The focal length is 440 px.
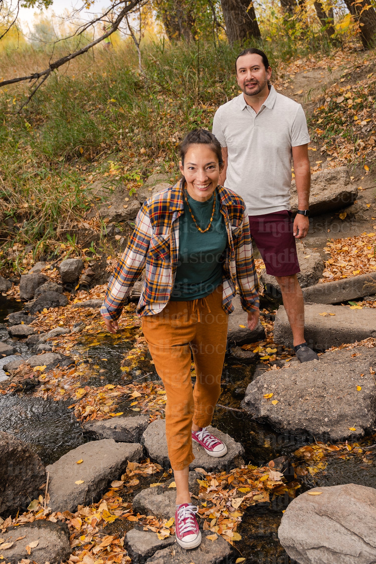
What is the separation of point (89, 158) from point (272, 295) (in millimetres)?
6010

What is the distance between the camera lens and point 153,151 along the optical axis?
8.80 metres

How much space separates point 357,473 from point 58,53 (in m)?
15.4

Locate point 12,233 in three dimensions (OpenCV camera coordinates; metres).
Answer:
(-3.37, -0.92, 8.41)

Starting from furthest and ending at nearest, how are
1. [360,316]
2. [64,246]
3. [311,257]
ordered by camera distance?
[64,246], [311,257], [360,316]

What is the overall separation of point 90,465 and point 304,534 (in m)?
1.49

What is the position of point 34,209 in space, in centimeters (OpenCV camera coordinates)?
(-289, -136, 823)

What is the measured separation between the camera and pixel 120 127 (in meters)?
9.29

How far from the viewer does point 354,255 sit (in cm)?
570

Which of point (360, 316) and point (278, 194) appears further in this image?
point (360, 316)

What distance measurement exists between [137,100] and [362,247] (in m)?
6.05

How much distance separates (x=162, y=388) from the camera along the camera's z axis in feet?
13.6

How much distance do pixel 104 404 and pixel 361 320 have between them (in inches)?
99.1

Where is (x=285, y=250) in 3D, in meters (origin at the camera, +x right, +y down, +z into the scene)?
(0.82, -0.26, 3.66)

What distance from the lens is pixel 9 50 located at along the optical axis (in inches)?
559

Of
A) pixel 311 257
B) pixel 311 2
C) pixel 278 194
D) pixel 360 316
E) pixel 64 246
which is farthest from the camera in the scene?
pixel 311 2

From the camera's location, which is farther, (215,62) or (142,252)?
(215,62)

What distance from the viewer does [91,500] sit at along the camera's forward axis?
283cm

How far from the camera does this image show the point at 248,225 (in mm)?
2580

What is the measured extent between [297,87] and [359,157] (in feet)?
9.53

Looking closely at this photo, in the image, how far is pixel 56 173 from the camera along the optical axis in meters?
8.71

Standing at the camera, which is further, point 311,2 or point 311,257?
point 311,2

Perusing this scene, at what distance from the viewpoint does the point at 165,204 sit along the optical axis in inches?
87.2
